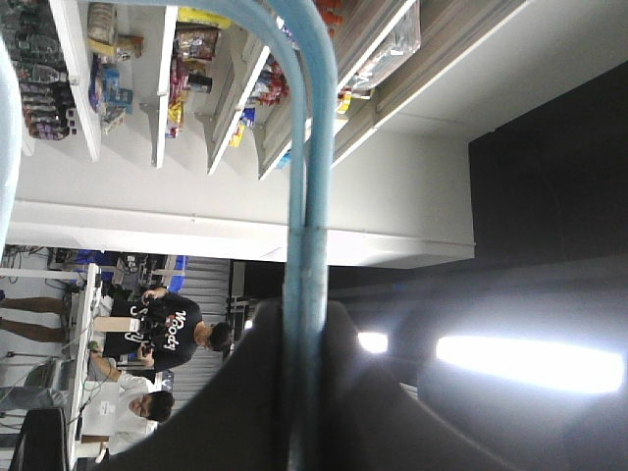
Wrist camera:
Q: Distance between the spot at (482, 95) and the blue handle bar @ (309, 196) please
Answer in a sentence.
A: The distance separating the spot at (482, 95) and the blue handle bar @ (309, 196) is roughly 2.83m.
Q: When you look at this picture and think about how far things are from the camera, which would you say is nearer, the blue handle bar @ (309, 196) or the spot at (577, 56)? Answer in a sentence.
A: Between the spot at (577, 56) and the blue handle bar @ (309, 196), the nearer to the camera turns out to be the blue handle bar @ (309, 196).
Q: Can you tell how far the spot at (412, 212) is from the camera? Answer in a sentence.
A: The camera's distance to the spot at (412, 212) comes out to 3.13m.
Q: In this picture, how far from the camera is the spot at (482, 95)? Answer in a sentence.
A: The z-distance from the camera to the spot at (482, 95) is 2.68m.
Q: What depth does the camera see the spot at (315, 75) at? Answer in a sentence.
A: The spot at (315, 75) sits 0.10m from the camera.
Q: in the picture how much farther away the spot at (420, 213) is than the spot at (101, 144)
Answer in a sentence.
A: The depth of the spot at (420, 213) exceeds that of the spot at (101, 144) by 0.54m.
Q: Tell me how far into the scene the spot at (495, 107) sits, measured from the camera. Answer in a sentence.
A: The distance from the camera to the spot at (495, 107) is 2.83m.
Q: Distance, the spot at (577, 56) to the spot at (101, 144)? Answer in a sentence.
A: The distance from the spot at (577, 56) to the spot at (101, 144) is 2.41m.
